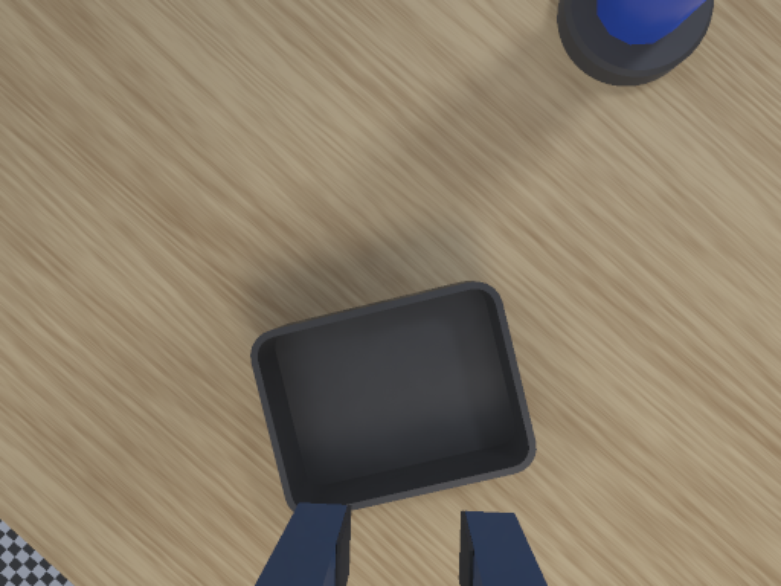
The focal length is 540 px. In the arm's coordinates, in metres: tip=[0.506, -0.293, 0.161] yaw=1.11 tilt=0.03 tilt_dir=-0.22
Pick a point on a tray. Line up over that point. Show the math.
Tray: pixel (394, 399)
Spot straight below the gripper: (408, 380)
Gap right in the picture: about -0.009 m
Gap up in the picture: about -0.013 m
Picture right, in the arm's axes = (cos(yaw), sin(yaw)) = (cos(1.11), sin(1.11)) = (0.445, 0.896)
Picture up, in the arm's axes = (-sin(yaw), cos(yaw)) = (-0.896, 0.445)
Move = gap right * picture right + gap up * picture up = -0.009 * (0.445, 0.896) + (-0.013) * (-0.896, 0.445) = (0.008, -0.014) m
Target = tip + move = (0.506, -0.293) + (0.008, -0.014) = (0.514, -0.307) m
Distance to move = sqrt(0.008^2 + (-0.014)^2) = 0.016 m
Lined up already (within 0.02 m)? 0.016 < 0.02, so yes
